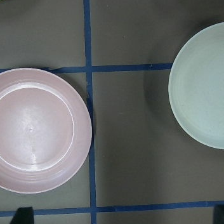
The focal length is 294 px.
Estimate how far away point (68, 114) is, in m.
0.491
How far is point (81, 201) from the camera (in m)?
0.510
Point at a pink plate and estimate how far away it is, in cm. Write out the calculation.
Position in the image: (27, 129)
Opposite edges: (27, 68), (27, 193)
Apparent span = 193 - 68 = 125 px
Actual span ≈ 20.9 cm
Distance = focal length * actual span / apparent span = 294 * 20.9 / 125 = 49.2 cm
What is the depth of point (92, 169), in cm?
50.4
